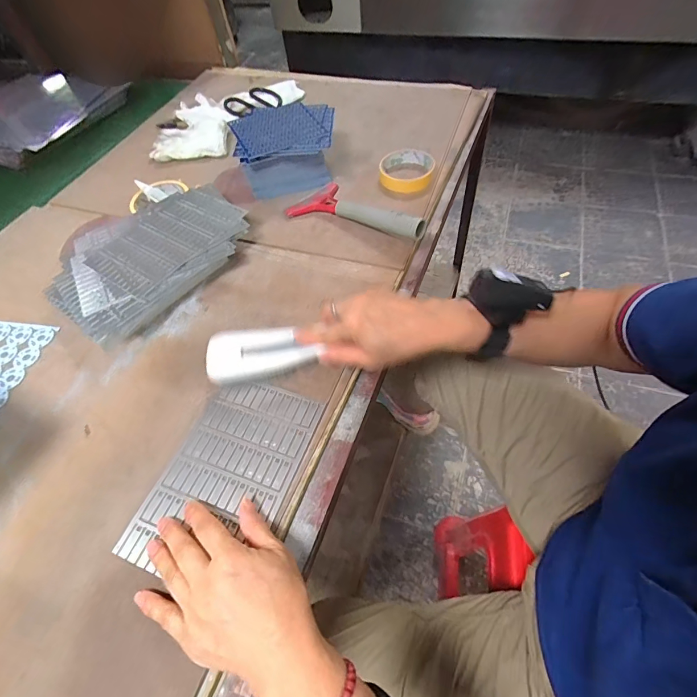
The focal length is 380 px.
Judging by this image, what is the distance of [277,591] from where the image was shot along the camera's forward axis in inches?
10.77

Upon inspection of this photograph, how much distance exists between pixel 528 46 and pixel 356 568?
1.807m

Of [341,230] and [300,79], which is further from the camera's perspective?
[300,79]

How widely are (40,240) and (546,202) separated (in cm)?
182.9

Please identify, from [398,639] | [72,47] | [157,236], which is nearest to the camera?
[398,639]

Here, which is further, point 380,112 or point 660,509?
point 380,112

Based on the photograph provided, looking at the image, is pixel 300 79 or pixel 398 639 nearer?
pixel 398 639

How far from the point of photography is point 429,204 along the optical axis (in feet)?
1.899

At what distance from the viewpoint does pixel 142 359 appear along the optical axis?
0.448 metres

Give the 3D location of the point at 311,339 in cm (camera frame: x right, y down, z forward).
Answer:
(-3.9, -0.9, 40.0)

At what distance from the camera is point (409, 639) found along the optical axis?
453 millimetres

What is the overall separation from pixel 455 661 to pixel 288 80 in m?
1.077

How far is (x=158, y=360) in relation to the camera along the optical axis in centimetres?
44.2

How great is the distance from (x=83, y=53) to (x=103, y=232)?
922 mm

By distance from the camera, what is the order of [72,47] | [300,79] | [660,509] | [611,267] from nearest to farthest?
[660,509]
[300,79]
[72,47]
[611,267]

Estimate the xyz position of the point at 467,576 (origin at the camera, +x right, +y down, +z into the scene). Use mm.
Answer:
(295, 567, 951)

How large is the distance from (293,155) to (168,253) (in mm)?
235

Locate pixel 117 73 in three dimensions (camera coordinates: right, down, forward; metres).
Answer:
(-0.656, -0.782, 1.087)

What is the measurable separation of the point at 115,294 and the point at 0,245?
30.5cm

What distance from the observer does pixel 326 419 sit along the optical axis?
1.272 ft

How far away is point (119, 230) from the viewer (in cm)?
53.8

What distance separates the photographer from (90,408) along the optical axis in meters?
0.417

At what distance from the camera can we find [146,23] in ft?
3.099
